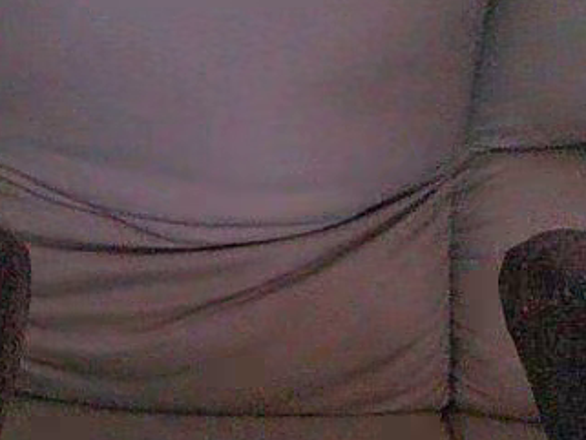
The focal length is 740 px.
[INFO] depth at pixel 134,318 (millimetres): 570
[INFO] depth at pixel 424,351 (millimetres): 624
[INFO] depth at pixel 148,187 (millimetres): 557
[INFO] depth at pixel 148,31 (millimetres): 517
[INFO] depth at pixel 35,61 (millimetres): 523
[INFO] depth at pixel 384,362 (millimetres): 612
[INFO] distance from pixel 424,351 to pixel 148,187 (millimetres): 264
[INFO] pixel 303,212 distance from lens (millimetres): 584
